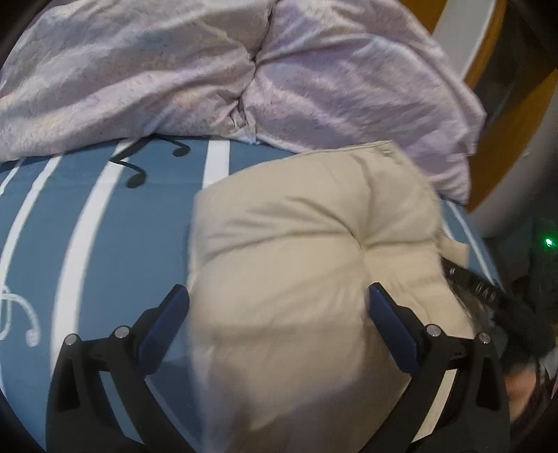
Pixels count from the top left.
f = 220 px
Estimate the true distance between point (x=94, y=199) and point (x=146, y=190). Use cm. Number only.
6.5
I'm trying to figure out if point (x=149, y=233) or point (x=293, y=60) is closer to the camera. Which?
point (x=149, y=233)
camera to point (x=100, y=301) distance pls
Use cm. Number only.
11.6
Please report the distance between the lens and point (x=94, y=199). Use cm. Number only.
16.3
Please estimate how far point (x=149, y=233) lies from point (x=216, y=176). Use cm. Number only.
9.9
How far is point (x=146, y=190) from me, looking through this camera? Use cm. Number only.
19.0
